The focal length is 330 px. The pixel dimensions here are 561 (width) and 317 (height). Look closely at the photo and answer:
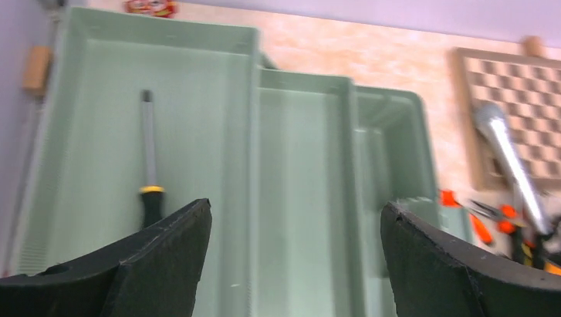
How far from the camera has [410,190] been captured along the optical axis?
0.490 m

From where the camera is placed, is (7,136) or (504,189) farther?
(504,189)

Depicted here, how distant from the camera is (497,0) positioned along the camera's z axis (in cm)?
60.5

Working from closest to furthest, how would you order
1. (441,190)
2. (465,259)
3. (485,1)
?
(465,259) < (441,190) < (485,1)

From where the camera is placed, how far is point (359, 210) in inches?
13.87

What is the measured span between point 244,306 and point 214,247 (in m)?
0.055

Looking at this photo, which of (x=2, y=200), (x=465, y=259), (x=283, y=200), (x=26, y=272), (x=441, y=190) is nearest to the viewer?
(x=465, y=259)

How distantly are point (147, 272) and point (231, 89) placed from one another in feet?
0.891

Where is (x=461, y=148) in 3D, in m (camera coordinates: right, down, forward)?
(0.335, -0.019, 0.602)

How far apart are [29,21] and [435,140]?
0.701m

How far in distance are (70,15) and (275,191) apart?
0.255 m

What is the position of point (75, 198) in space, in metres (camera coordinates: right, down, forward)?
(-0.172, 0.034, 0.283)

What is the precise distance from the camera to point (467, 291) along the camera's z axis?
73mm

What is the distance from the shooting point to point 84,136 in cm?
30.1

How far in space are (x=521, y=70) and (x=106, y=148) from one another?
760 millimetres

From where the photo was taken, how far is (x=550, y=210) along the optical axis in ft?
1.950

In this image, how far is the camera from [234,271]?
0.277m

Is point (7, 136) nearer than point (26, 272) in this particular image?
No

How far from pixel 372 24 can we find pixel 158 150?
20.65 inches

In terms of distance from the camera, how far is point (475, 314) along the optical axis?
0.226ft

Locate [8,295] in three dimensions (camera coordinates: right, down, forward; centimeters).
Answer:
(-3.7, 1.9, 4.6)

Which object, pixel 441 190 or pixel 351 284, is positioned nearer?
pixel 351 284

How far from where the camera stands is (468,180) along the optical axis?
22.94 inches
